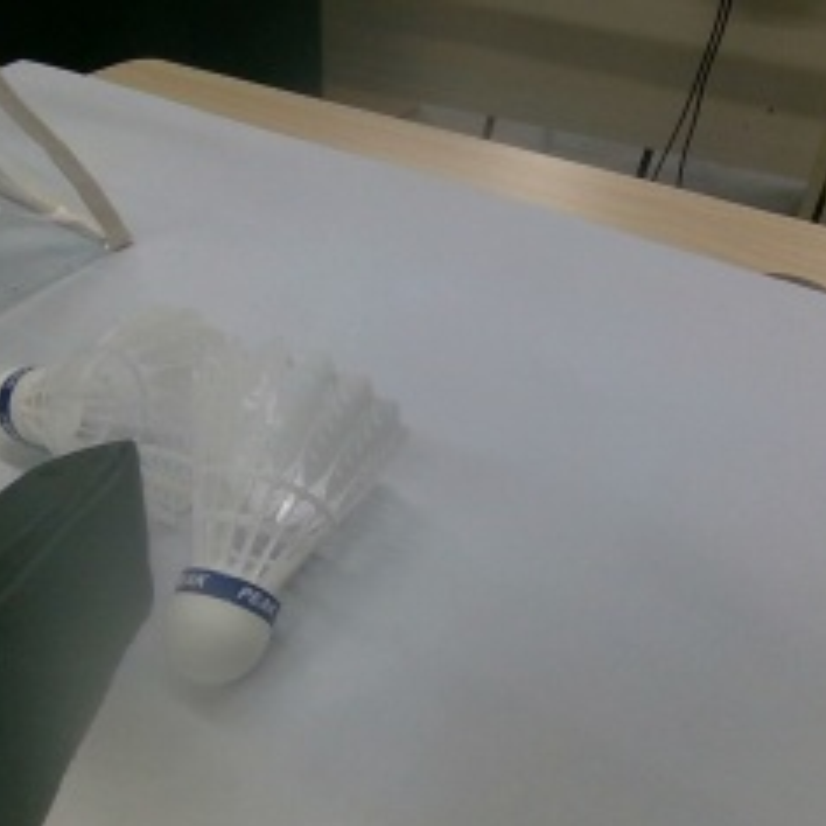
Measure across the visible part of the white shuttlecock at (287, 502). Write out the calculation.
Actual size ≈ 6.7 cm
Endpoints: (271, 631), (305, 360)
Size in the image = sqrt((305 - 271)^2 + (631 - 360)^2) = 273 px
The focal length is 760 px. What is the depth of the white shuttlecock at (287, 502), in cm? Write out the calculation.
Distance = focal length * actual size / size in the image = 760 * 6.7 / 273 = 18.7 cm
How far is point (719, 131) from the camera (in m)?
1.342
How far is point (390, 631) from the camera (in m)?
0.200
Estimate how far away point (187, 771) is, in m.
0.173
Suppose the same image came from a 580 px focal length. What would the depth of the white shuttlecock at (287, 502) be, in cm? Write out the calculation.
Distance = focal length * actual size / size in the image = 580 * 6.7 / 273 = 14.2 cm
